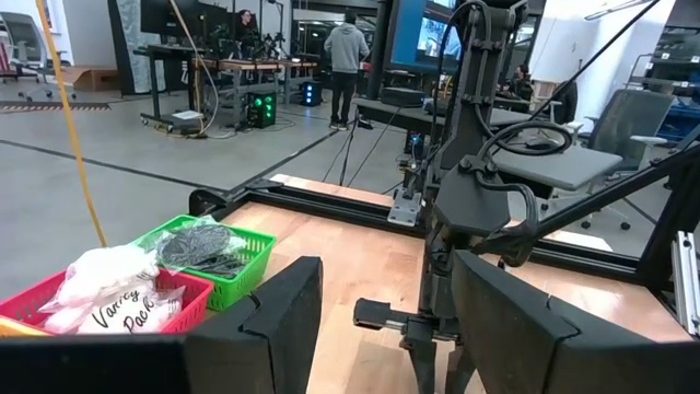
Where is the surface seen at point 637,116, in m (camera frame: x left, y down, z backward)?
(-2.334, -0.691, -2.880)

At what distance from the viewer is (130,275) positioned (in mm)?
331

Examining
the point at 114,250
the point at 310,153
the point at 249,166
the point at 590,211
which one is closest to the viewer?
the point at 114,250

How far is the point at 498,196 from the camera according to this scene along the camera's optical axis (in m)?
0.310

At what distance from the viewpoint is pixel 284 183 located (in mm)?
780

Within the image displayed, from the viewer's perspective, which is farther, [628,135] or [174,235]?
[628,135]

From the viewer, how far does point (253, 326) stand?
0.061 meters

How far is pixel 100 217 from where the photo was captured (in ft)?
7.297

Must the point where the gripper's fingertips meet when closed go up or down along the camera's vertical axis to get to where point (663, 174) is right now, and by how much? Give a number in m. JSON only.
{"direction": "up", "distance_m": 0.058}

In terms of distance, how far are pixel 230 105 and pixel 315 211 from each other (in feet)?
14.876

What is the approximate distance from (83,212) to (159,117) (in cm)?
227.8

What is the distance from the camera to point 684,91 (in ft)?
13.512

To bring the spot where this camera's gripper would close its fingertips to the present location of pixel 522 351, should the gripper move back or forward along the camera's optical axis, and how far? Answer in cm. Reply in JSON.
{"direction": "back", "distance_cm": 4.1}

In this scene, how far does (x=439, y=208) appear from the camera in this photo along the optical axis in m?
0.304

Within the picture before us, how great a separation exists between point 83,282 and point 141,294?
0.048 meters

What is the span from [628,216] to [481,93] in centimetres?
350.7

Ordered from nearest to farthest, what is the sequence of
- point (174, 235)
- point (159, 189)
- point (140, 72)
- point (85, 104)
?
point (174, 235) → point (159, 189) → point (85, 104) → point (140, 72)

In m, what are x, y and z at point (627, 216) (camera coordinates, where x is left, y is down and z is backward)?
(-2.391, 0.134, -3.057)

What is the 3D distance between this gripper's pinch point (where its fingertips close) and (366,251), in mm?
477

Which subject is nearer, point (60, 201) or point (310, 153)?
point (60, 201)

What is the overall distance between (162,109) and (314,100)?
2.257 m

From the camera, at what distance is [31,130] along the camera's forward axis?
11.938 ft

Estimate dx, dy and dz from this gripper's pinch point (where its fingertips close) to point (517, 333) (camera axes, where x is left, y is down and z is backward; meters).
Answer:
(-0.023, 0.007, 0.039)

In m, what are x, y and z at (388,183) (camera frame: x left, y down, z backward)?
(-0.330, -0.160, -3.266)

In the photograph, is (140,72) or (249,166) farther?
(140,72)

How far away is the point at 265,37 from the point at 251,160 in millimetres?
2589

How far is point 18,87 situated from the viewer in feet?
15.997
